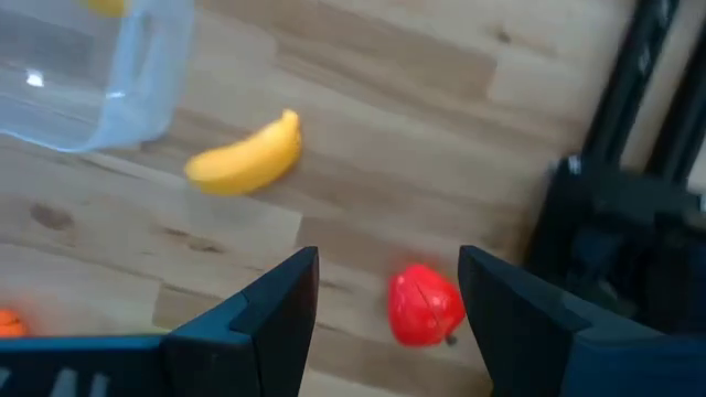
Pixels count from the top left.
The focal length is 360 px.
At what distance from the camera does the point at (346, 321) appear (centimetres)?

30.4cm

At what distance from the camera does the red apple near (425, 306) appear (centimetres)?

25.4cm

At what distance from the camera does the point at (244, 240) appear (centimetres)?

29.7cm

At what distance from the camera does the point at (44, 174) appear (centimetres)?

29.2cm

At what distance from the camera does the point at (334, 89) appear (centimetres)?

28.2cm

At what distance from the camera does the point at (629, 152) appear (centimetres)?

28.5cm

